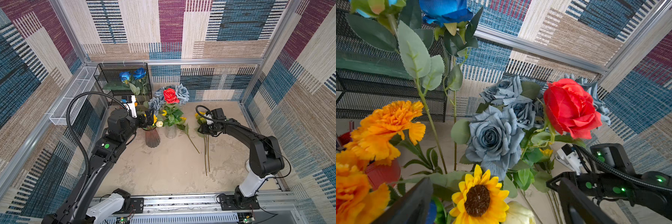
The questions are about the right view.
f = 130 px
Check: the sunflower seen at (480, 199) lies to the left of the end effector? yep
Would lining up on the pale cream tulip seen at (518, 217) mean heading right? yep
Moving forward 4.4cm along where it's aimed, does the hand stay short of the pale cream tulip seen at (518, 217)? nope
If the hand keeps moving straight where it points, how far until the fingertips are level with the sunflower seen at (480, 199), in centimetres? Close to 3.5cm.
